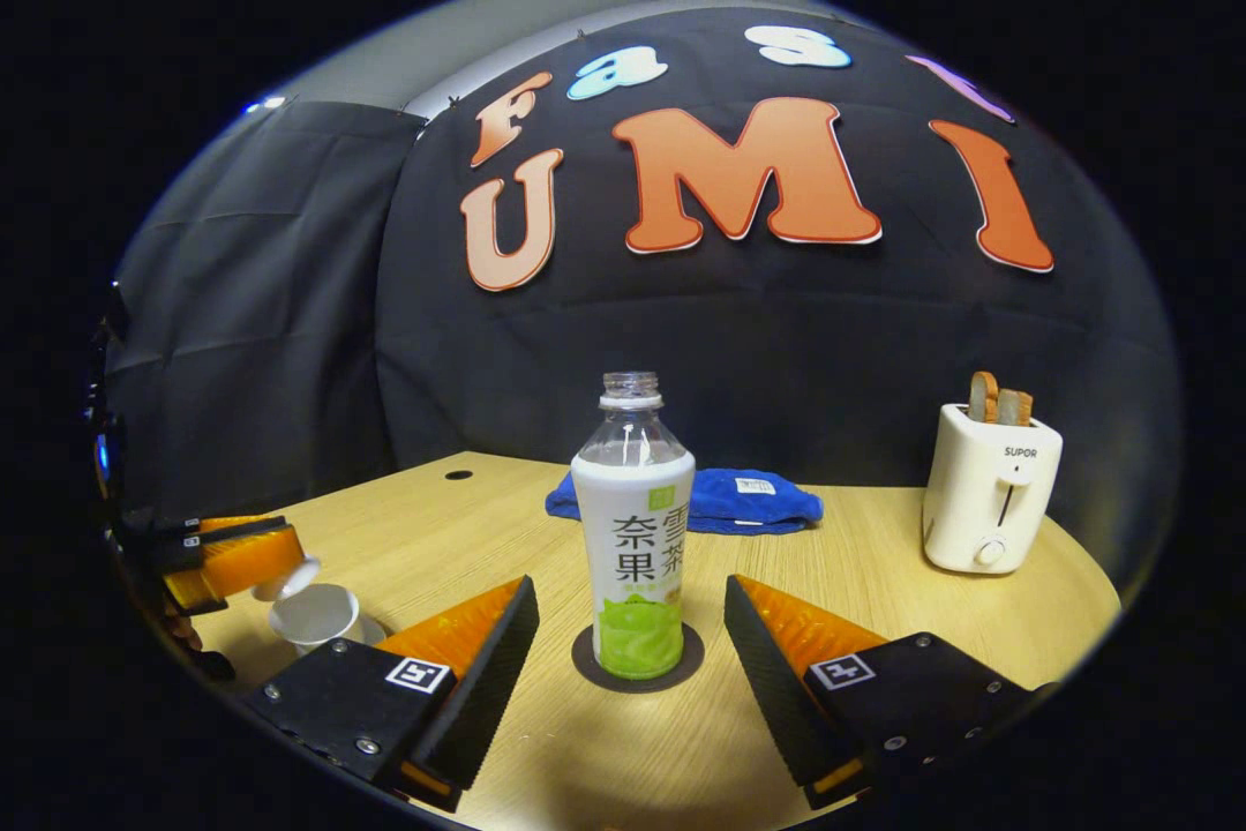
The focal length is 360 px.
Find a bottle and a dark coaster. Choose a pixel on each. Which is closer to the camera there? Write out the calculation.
Bottle: at (630, 463), depth ≈ 13.9 cm
Dark coaster: at (692, 659), depth ≈ 18.9 cm
Depths: 13.9 < 18.9
Answer: bottle
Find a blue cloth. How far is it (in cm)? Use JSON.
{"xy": [748, 494], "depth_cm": 38.6}
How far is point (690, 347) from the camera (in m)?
0.450
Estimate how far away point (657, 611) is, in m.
0.155
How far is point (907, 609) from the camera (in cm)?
19.0
